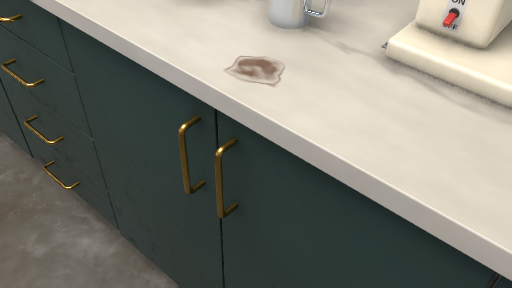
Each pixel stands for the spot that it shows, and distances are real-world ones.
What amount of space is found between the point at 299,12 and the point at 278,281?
50.2 centimetres

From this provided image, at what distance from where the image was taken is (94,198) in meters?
1.442

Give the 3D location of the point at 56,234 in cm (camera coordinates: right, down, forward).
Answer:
(-67.0, 30.4, 157.6)

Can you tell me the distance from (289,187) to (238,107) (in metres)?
0.150

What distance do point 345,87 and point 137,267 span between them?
1.057 m

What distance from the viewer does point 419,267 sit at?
618 mm

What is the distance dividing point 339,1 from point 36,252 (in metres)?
1.240

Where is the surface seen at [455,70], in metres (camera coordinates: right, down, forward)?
(0.291, -0.107, 0.684)

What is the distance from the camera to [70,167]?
4.731 feet

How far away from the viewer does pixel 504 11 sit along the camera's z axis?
681 mm

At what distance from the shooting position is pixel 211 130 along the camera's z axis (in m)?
0.786

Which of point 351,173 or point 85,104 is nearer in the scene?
point 351,173

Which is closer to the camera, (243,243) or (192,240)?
(243,243)

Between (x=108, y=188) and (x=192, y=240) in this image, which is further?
(x=108, y=188)

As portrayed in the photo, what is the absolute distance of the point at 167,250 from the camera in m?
1.238

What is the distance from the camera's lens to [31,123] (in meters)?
1.477

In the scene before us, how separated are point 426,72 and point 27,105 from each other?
117.1 cm

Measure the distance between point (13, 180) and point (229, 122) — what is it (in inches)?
52.77

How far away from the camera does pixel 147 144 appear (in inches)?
38.65

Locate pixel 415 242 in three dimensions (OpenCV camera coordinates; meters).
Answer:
(0.203, 0.126, 0.599)

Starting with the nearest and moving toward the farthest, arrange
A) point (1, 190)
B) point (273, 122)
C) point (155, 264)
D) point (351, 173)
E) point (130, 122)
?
point (351, 173) → point (273, 122) → point (130, 122) → point (155, 264) → point (1, 190)

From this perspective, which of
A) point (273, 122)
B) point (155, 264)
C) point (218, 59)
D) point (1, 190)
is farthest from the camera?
point (1, 190)

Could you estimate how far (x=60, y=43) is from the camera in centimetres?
101.6
